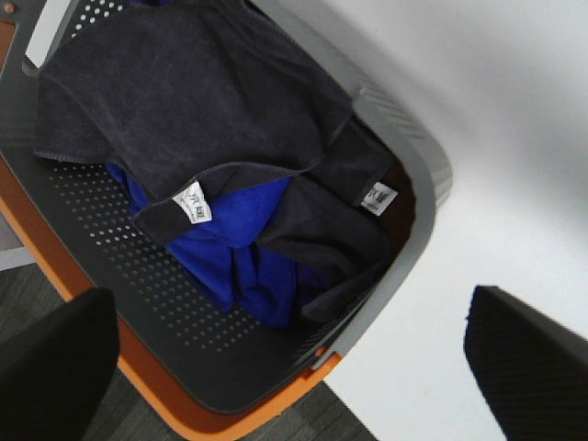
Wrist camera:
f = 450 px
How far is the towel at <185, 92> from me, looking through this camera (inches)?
15.2 in.

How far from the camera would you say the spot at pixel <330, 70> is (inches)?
10.3 in.

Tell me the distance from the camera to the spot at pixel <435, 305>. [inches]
16.6 in.

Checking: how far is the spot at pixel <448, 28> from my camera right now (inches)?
15.4 in.

